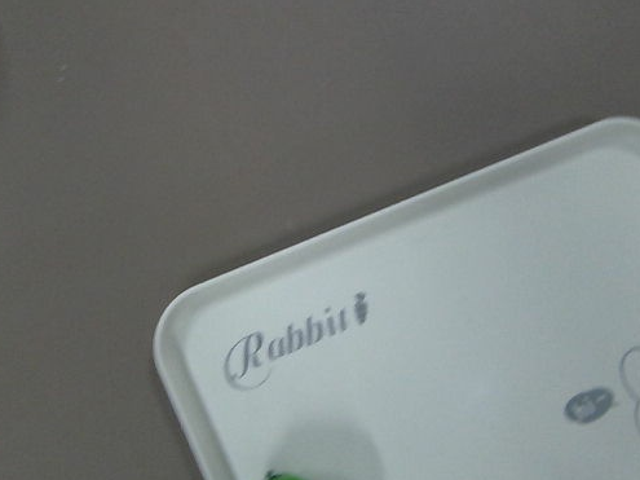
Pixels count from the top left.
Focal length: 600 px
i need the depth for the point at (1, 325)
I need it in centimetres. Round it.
Around 32 centimetres.

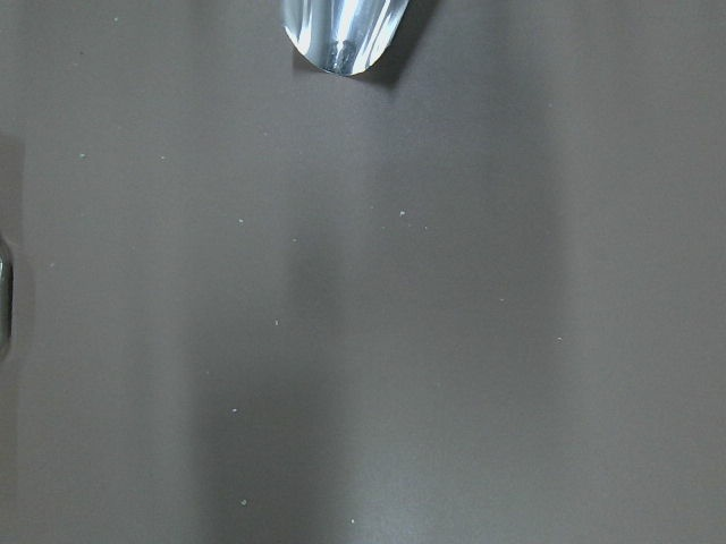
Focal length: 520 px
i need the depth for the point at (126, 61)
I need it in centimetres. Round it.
Around 35 centimetres.

